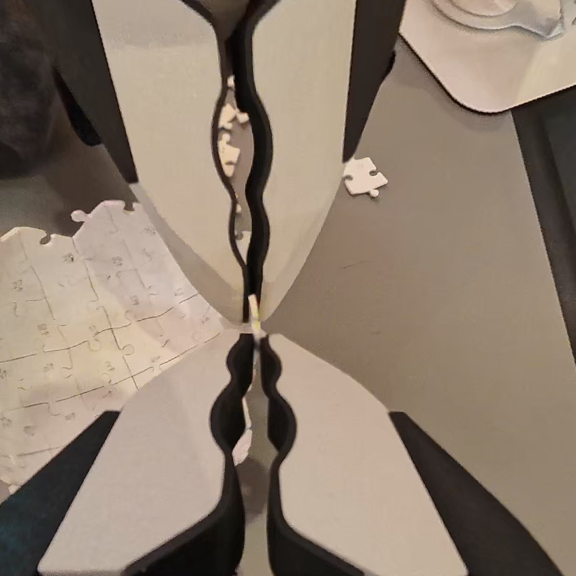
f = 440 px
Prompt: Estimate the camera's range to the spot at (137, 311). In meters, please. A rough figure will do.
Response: The camera is 0.22 m from the spot at (137, 311).

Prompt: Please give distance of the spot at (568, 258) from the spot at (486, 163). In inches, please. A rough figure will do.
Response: ~4 in

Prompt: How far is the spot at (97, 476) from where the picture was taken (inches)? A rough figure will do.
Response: Depth: 3 in.

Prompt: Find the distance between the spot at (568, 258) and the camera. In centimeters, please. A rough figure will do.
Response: That's 32 cm.

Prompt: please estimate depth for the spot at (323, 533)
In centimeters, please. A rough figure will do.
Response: It's 6 cm away.

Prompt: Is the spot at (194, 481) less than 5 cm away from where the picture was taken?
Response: no

